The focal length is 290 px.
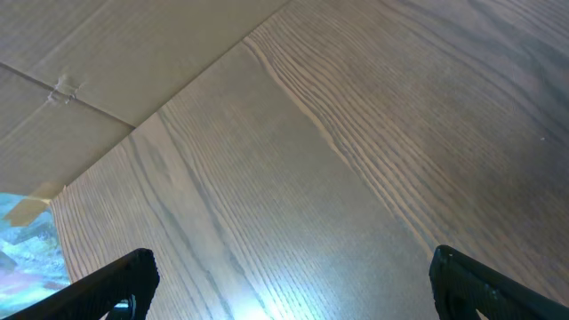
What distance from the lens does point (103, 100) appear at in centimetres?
44.1

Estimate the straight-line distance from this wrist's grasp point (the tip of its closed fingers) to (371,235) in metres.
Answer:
0.271

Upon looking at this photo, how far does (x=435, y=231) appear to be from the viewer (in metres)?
0.322

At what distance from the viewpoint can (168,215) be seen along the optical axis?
43.4 centimetres

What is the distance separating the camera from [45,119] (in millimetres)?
414

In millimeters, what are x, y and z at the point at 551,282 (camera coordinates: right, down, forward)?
(258, 119, 279)

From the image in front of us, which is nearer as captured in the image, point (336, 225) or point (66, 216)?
point (336, 225)

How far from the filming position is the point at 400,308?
0.310 metres

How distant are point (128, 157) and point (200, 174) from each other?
15.3 centimetres

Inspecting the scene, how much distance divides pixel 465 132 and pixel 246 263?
315 millimetres

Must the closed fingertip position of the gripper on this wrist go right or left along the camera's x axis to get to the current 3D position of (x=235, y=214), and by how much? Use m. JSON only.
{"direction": "left", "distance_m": 0.071}

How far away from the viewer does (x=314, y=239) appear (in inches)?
14.14

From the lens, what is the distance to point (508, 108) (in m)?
0.336

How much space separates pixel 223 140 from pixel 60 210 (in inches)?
13.11

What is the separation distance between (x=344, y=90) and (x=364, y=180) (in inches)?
5.20

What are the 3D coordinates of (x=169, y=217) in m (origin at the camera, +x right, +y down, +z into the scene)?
(-0.176, 0.085, 0.432)

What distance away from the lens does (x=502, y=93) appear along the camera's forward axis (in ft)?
1.122

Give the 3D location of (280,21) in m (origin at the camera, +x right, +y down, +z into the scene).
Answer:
(-0.010, -0.231, 0.479)

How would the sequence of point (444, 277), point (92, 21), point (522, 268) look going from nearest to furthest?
point (444, 277)
point (522, 268)
point (92, 21)

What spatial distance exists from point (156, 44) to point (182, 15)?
58 mm

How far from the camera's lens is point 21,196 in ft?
1.584

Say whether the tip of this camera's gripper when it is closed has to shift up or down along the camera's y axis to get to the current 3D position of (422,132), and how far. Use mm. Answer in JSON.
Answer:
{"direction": "up", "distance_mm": 69}

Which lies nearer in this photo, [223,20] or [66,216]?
[223,20]

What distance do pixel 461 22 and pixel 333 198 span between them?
0.960ft

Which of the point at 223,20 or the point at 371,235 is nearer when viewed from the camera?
the point at 371,235

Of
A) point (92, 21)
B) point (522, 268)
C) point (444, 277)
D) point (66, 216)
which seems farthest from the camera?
point (66, 216)

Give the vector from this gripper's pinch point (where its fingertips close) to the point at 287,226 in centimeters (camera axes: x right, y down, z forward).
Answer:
(0.2, 5.1, 27.9)
